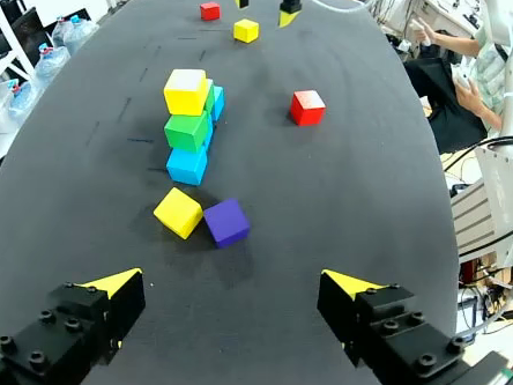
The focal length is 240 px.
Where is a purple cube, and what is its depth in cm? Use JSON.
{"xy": [228, 224], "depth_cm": 19.8}
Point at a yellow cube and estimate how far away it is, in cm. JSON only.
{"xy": [179, 213], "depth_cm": 20.3}
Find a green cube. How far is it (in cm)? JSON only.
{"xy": [187, 132], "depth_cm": 20.4}
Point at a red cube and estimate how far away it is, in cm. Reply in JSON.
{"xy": [307, 106], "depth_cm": 25.5}
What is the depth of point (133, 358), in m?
0.168
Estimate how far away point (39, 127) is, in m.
0.294
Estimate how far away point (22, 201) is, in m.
0.238
